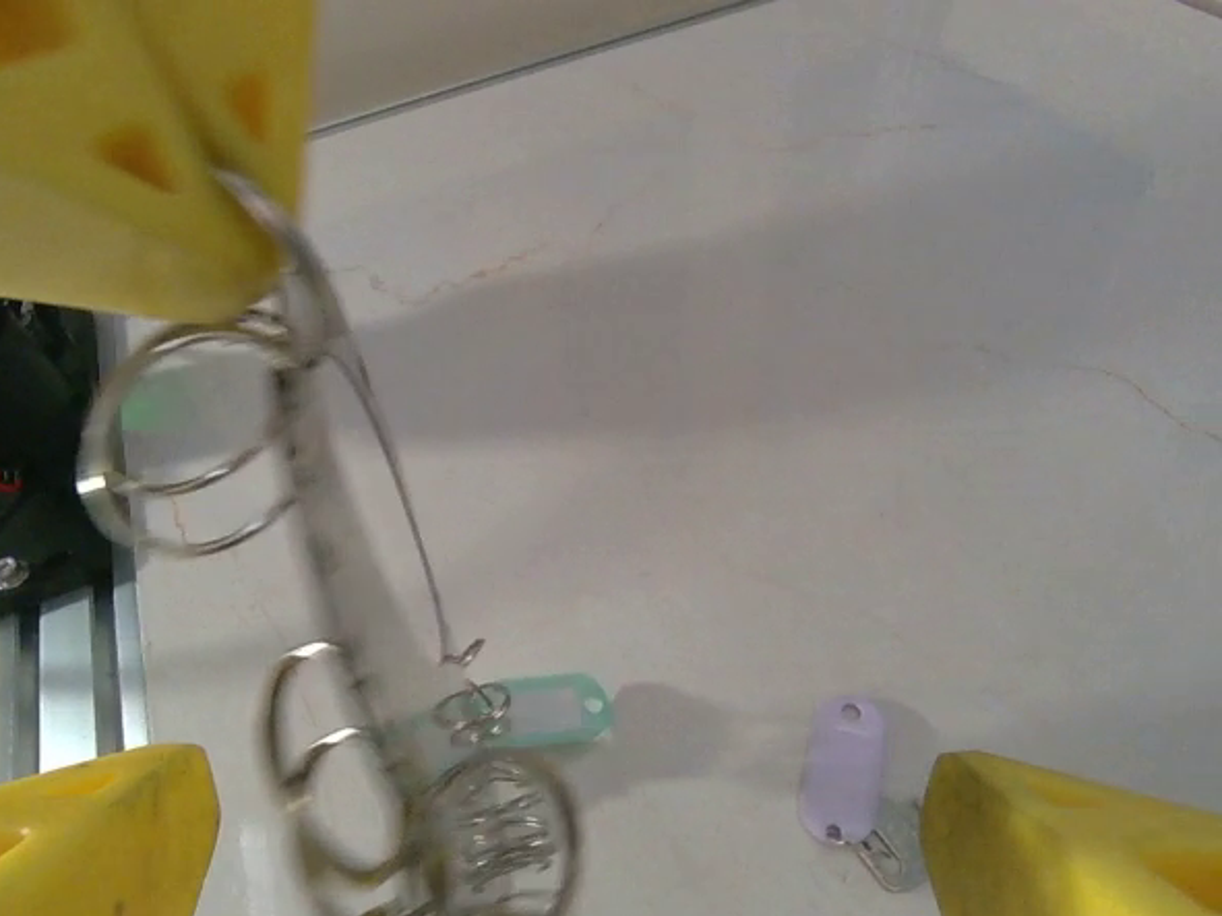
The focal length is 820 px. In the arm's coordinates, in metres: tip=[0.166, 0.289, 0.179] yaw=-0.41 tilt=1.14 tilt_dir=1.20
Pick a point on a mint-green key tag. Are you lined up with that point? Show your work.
Mint-green key tag: pixel (557, 714)
Where the gripper would land, going straight down: below the picture
Error right in the picture ≈ -0.017 m
Error up in the picture ≈ 0.083 m
Picture right, in the arm's axes = (cos(yaw), sin(yaw)) = (cos(-0.41), sin(-0.41)) = (0.917, -0.399)
Picture up, in the arm's axes = (-sin(yaw), cos(yaw)) = (0.399, 0.917)
Move = error right · picture right + error up · picture up = -0.017 · (0.917, -0.399) + 0.083 · (0.399, 0.917) = (0.018, 0.083) m
Target = tip + move = (0.166, 0.289) + (0.018, 0.083) = (0.184, 0.372) m
Length of the move = √(0.018² + 0.083²) = 0.085 m
Lined up (within 0.02 m)? 0.085 ≥ 0.02, so no
